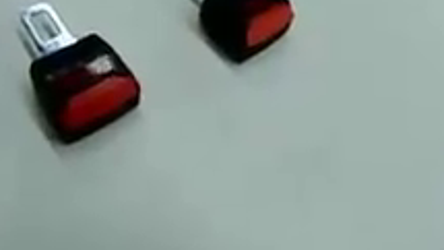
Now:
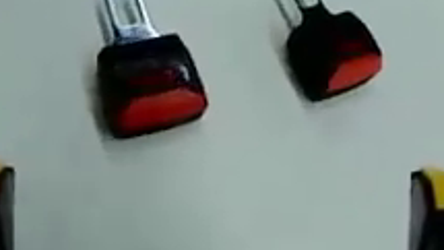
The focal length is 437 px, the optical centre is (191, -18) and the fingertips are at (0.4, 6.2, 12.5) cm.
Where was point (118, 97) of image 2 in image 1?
[56, 102]
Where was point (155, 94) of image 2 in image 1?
[88, 88]
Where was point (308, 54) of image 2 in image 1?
[221, 22]
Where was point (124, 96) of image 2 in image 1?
[61, 99]
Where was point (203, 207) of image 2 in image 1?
[163, 182]
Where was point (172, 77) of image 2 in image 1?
[100, 71]
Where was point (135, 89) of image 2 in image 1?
[69, 91]
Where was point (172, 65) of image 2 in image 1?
[98, 61]
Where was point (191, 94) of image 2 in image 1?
[120, 79]
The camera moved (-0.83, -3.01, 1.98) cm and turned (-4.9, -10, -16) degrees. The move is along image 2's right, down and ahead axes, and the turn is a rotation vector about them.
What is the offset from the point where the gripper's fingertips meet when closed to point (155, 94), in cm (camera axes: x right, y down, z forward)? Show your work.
Match in image 1: (88, 88)
Lens distortion: small
With the camera's turn undone = (88, 88) rotated by (4.9, 10, 16) degrees = (147, 26)
Disparity in y = 26 - 94 = -68 px
Pixels from centre = 26 - (-18) = 44 px
Depth = (focal length · move down - pixels from centre · move ahead) / disparity = (437 · (-3.01) - 44 · 1.98) / (-68) = (-1315.37 - 87.12) / (-68) = -1402.49 / (-68) = 20.6 cm
Right of the camera = (x - centre x) · depth / focal length = (155 - 191) · 20.6 / 437 = -1.7 cm
Down from the camera = (y - centre y) · depth / focal length = (94 - (-18)) · 20.6 / 437 = 5.3 cm
Offset = (right, down, depth) - fingertips = (-1.7, 5.3, 20.6) - (0.4, 6.2, 12.5) = (-2.1, -0.9, 8.1) cm
If I closed now, would that point be between the fingertips? no
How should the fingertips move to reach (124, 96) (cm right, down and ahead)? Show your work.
Match in image 1: (61, 99)
Lens distortion: large, but it has little effect on this depth
With the camera's turn undone = (61, 99) rotated by (4.9, 10, 16) degrees = (121, 29)
Disparity in y = 29 - 96 = -67 px
Pixels from centre = 29 - (-18) = 47 px
Depth = (focal length · move down - pixels from centre · move ahead) / disparity = (437 · (-3.01) - 47 · 1.98) / (-67) = (-1315.37 - 93.06) / (-67) = -1408.43 / (-67) = 21.0 cm
Right of the camera = (x - centre x) · depth / focal length = (124 - 191) · 21.0 / 437 = -3.2 cm
Down from the camera = (y - centre y) · depth / focal length = (96 - (-18)) · 21.0 / 437 = 5.5 cm
Offset = (right, down, depth) - fingertips = (-3.2, 5.5, 21.0) - (0.4, 6.2, 12.5) = (-3.6, -0.7, 8.5) cm
If I closed now, would that point be between the fingertips? no
